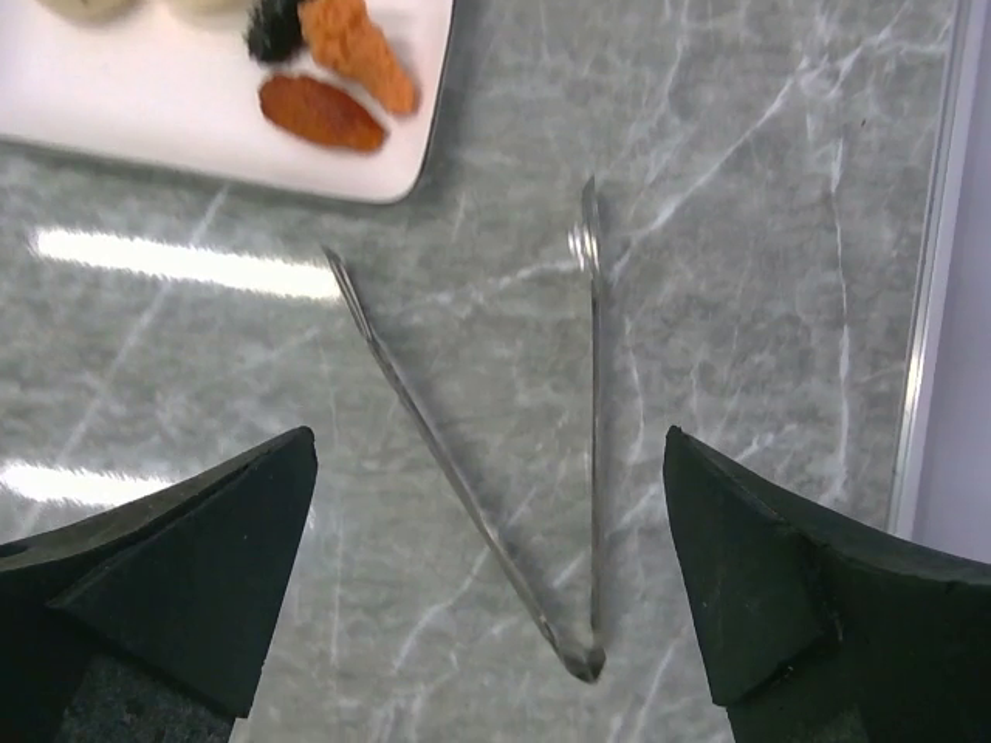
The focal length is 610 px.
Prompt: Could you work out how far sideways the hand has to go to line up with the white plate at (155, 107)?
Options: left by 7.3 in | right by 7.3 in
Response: left by 7.3 in

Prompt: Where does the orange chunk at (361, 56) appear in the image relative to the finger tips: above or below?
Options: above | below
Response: above

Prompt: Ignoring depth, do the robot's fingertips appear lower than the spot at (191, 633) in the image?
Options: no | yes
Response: no

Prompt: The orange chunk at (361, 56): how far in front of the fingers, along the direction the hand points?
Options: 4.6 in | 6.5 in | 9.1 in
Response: 9.1 in

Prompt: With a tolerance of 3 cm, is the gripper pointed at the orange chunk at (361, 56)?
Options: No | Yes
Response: No

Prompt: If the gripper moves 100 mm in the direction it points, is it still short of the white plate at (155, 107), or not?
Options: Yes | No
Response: Yes

